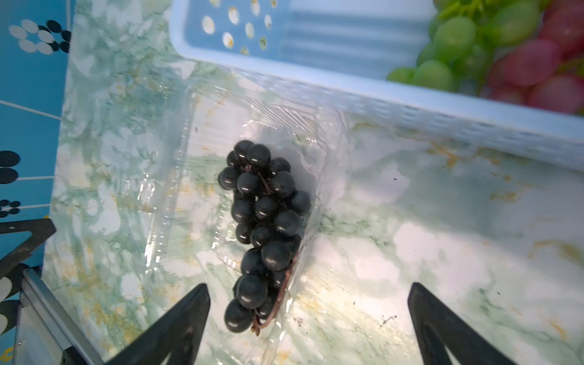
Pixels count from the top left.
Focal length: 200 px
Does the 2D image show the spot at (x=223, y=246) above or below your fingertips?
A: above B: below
A
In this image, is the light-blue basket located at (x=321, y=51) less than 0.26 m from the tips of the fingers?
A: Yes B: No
A
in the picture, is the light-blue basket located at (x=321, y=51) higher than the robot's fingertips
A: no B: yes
B
